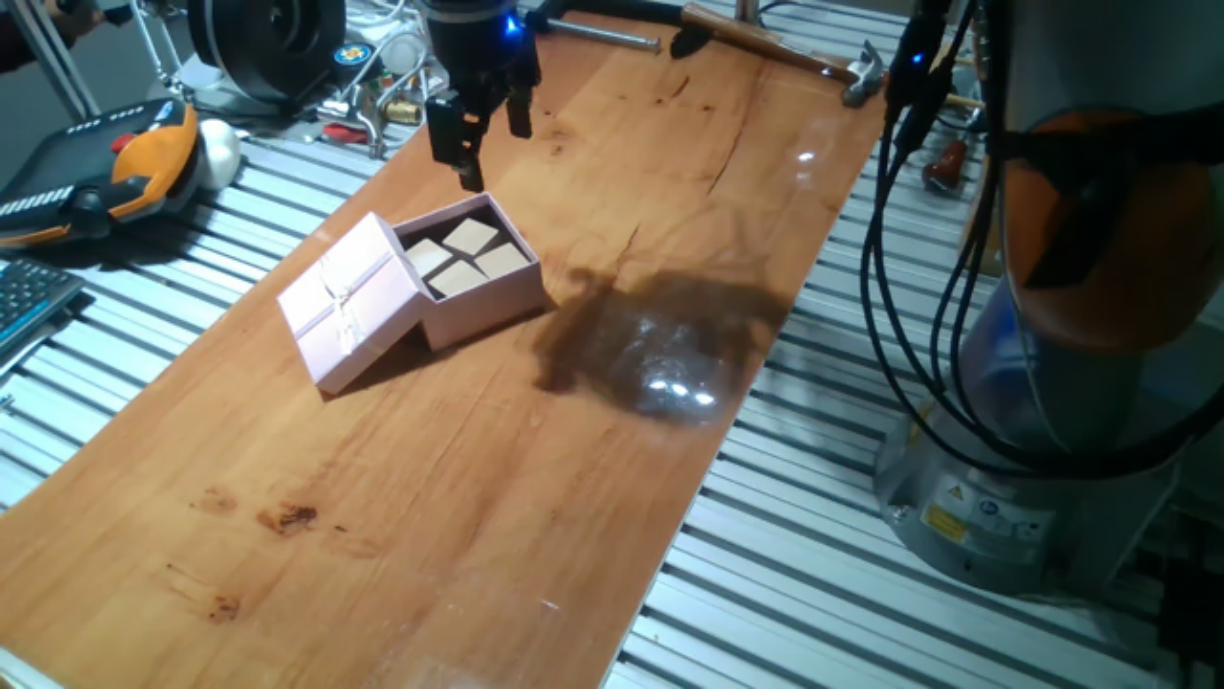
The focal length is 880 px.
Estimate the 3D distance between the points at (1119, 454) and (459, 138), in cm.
57.7
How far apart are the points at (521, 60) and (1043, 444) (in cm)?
55.3
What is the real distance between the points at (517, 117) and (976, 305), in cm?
45.0
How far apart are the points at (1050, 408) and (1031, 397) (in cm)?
1.5
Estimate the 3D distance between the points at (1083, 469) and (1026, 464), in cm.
4.0
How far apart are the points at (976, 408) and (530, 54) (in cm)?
49.4
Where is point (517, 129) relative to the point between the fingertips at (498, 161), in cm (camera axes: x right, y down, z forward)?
1.6, -3.6, 2.0
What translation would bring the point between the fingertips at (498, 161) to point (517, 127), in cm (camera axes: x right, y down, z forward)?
1.6, -3.7, 1.9
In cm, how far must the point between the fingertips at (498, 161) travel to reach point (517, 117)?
4.9
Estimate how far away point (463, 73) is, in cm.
73.0
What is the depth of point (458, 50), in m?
0.715
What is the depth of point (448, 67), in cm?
73.3
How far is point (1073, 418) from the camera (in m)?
0.649
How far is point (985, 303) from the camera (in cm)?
69.7
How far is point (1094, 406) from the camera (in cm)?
64.8
